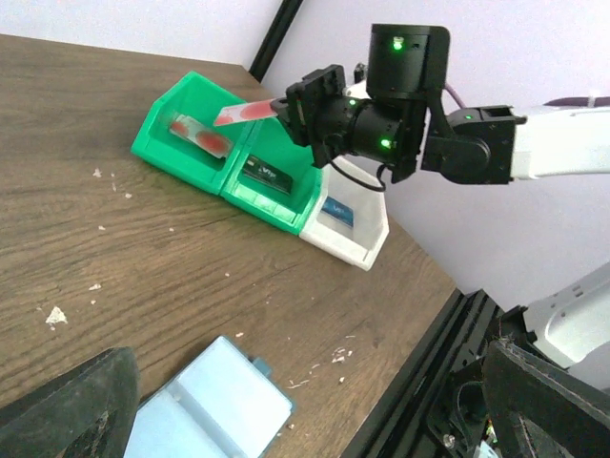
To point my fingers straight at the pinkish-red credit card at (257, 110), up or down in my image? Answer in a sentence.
In the wrist camera image, pointing straight at the pinkish-red credit card at (257, 110) requires the gripper to move up.

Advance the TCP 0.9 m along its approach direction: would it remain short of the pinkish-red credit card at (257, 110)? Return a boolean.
false

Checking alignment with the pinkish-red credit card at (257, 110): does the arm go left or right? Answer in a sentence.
Relative to my fingers, the pinkish-red credit card at (257, 110) is on my left.

